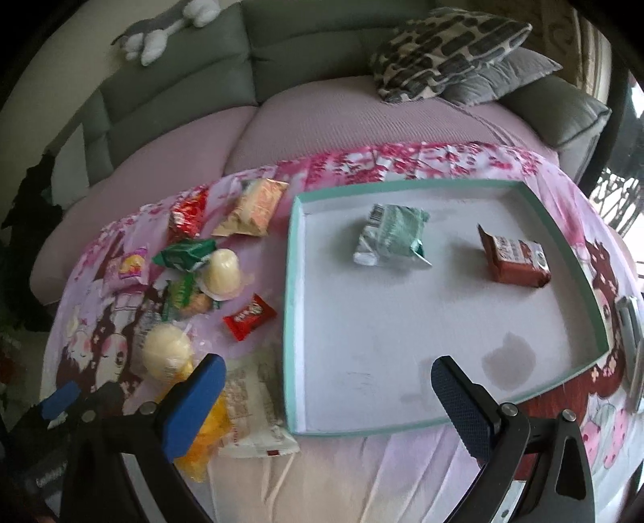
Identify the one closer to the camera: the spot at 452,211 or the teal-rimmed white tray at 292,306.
The teal-rimmed white tray at 292,306.
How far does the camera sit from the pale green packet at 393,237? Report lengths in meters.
0.205 meters.
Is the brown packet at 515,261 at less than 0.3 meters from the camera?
Yes.
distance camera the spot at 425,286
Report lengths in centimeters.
20.9 centimeters.
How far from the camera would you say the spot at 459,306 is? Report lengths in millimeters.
193 millimeters.
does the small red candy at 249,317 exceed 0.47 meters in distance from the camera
No.
